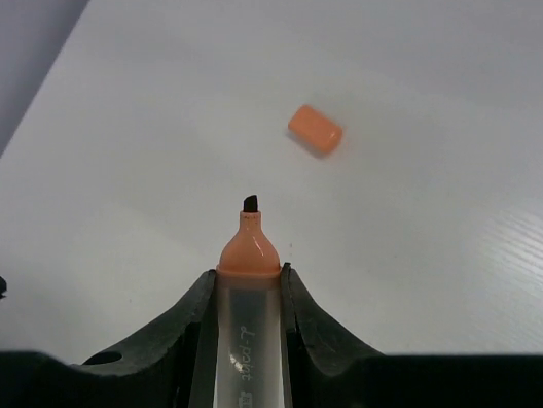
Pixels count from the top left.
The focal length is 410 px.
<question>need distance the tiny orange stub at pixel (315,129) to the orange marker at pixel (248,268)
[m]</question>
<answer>0.195 m</answer>
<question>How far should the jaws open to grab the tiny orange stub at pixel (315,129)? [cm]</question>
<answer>2.3 cm</answer>
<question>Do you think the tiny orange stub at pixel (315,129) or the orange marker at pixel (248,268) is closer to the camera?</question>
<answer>The orange marker</answer>
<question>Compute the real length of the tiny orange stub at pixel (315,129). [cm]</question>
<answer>4.2 cm</answer>
